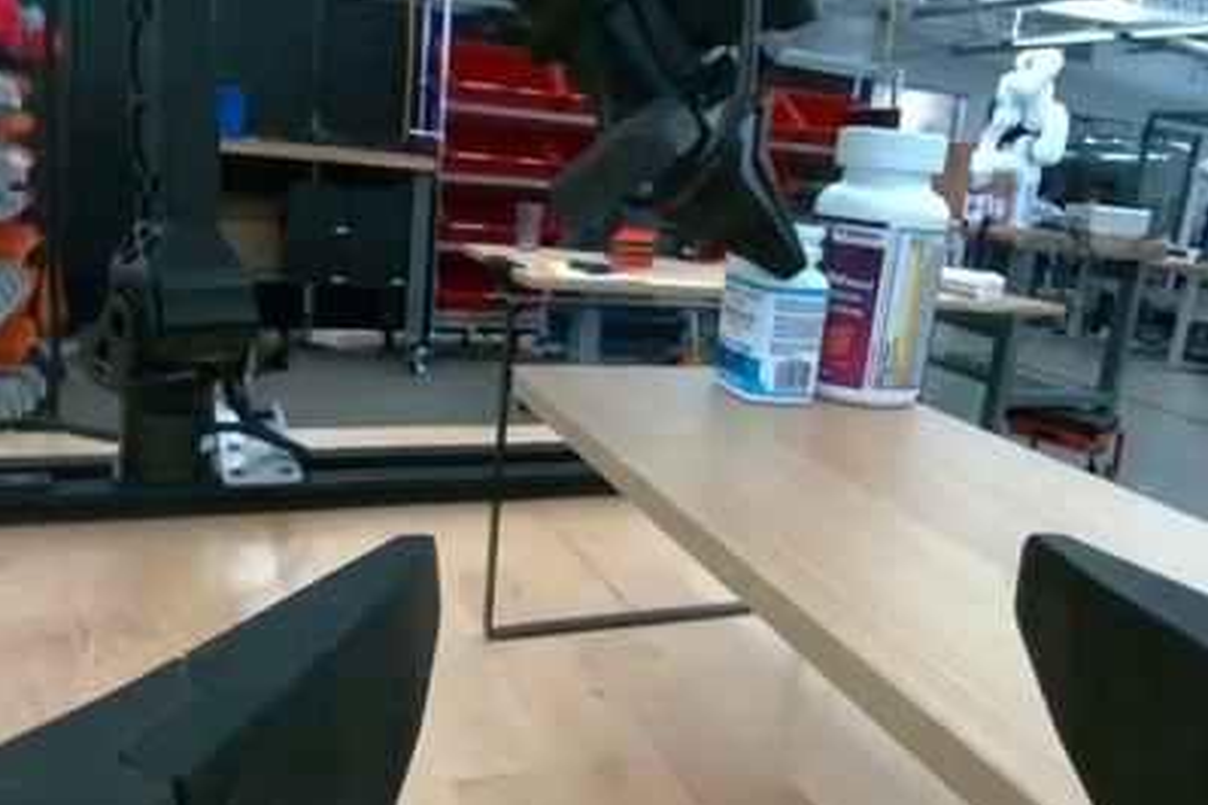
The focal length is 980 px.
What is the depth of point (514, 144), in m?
3.915
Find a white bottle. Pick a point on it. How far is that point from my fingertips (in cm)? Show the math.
Where the fingertips would meet: pixel (727, 567), depth ~ 10.9 cm
White bottle: pixel (772, 308), depth ~ 43.6 cm
Forward = object depth - fingertip depth = 43.6 - 10.9 = 32.7 cm
Right of the fingertips ~ 5.2 cm
Down from the fingertips ~ -5.9 cm
Straight-line distance = sqrt(forward**2 + right**2 + down**2) = sqrt(32.7**2 + 5.2**2 + (-5.9)**2) = 33.6 cm
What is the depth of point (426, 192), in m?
3.620
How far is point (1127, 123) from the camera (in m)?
4.983
